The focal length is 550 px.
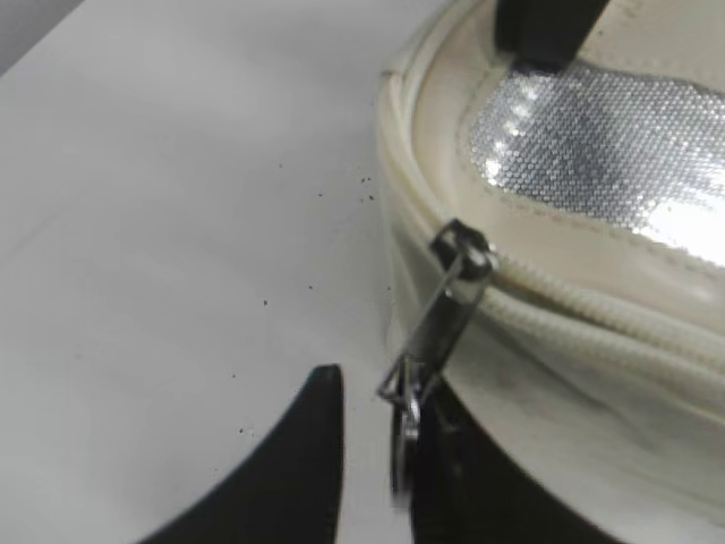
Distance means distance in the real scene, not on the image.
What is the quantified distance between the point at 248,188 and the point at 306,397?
0.128 meters

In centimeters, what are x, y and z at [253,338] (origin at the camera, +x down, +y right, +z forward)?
(2.8, -3.9, 19.1)

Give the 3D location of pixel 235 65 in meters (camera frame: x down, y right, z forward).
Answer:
(-0.080, -0.055, 0.235)

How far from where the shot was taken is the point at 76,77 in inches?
9.19

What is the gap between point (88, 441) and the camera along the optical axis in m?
0.177

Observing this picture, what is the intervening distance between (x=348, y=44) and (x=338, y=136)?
0.046 metres

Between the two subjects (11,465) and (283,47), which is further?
(283,47)

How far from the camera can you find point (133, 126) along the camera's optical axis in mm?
224

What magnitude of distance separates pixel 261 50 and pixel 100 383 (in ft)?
0.481

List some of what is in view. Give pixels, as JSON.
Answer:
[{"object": "zipper", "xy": [588, 319]}]

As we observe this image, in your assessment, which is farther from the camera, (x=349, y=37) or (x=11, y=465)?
(x=349, y=37)

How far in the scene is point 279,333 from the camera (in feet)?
0.628

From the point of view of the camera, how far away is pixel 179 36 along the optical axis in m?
0.241

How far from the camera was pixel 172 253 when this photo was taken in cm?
20.3

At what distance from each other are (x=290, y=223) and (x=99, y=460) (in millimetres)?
99

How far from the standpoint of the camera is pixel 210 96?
0.752ft

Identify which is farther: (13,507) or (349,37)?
(349,37)

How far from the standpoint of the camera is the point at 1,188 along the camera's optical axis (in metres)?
0.212
